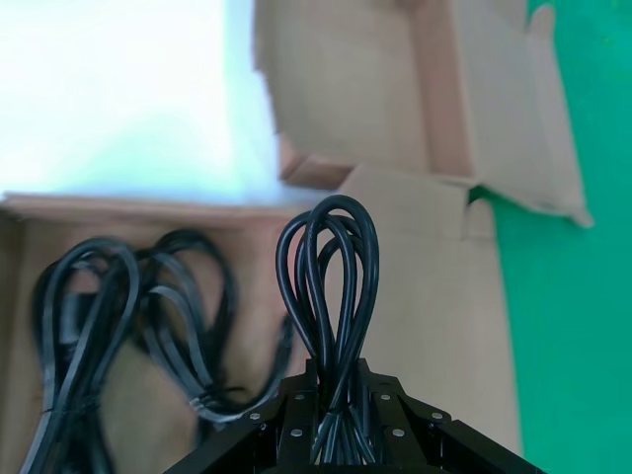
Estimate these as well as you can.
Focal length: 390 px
- farther target (point x=544, y=110, point x=156, y=166): Point x=544, y=110
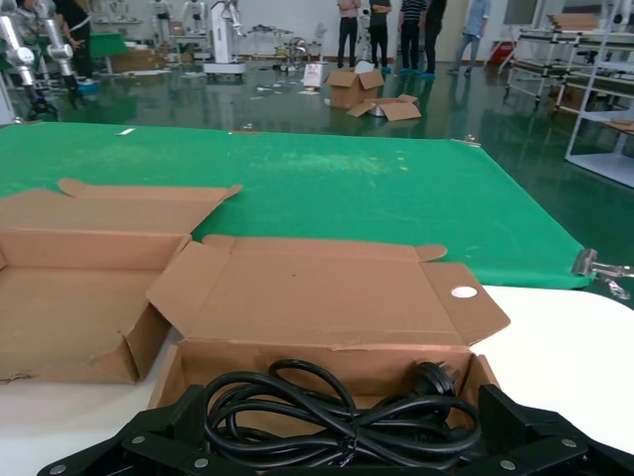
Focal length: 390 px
- farther target (point x=297, y=93, point x=144, y=32): Point x=144, y=32
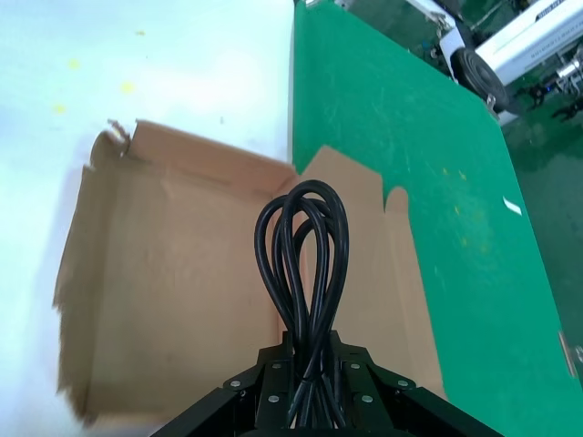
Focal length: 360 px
- farther target (point x=127, y=393, point x=253, y=67): Point x=253, y=67
